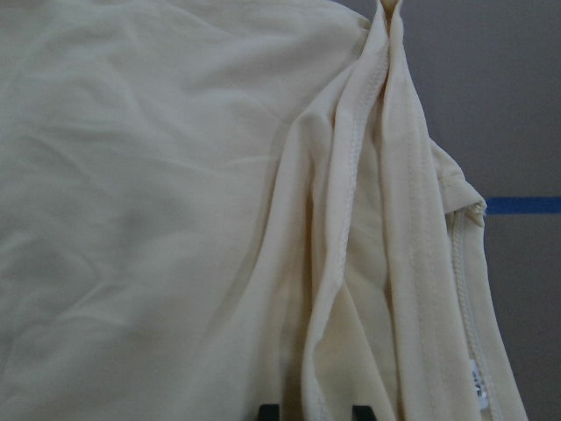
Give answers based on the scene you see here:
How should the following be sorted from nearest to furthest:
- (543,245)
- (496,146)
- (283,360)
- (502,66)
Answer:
1. (283,360)
2. (543,245)
3. (496,146)
4. (502,66)

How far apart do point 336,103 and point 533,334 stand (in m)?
0.149

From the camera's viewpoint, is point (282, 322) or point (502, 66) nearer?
point (282, 322)

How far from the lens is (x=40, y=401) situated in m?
0.147

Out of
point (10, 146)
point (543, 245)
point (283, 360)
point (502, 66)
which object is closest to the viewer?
point (283, 360)

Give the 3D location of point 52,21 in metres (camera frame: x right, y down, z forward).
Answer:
(-0.121, -0.099, 0.213)

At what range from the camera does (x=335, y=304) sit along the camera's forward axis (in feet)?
0.573

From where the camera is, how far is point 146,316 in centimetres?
16.1

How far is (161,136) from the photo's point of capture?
0.201 m

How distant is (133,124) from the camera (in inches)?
7.87

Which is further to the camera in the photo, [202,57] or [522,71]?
[522,71]

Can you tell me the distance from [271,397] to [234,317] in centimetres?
3.4

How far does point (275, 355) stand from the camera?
165 mm

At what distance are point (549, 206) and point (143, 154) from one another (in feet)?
0.708

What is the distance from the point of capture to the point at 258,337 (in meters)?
0.164

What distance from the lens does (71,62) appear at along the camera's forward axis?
206mm

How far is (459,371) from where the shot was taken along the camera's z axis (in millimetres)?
169

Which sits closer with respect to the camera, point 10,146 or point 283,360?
point 283,360

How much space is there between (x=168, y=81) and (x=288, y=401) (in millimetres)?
166

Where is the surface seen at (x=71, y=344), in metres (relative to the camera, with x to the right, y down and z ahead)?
(-0.081, 0.052, 0.155)

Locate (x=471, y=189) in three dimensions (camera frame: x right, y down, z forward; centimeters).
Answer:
(9.5, -1.0, 20.4)

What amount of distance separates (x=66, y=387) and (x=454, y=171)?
20.0 cm
